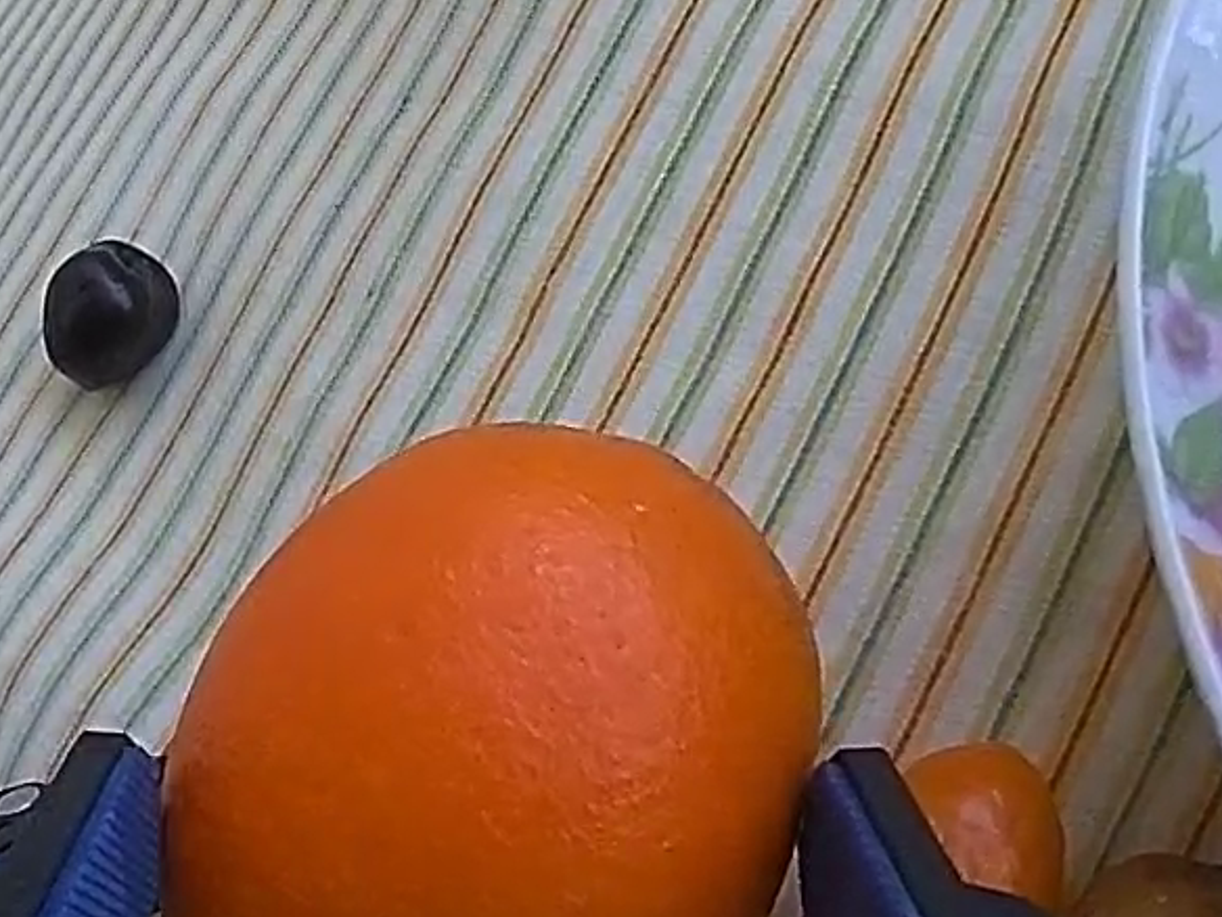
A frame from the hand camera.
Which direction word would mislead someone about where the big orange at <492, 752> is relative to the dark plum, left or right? Left.
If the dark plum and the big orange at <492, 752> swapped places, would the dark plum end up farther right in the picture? Yes.
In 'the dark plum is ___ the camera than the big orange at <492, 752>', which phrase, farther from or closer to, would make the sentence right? Farther from.
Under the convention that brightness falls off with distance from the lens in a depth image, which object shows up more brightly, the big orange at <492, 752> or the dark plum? The big orange.
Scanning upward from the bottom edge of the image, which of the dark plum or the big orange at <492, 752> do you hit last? The dark plum.
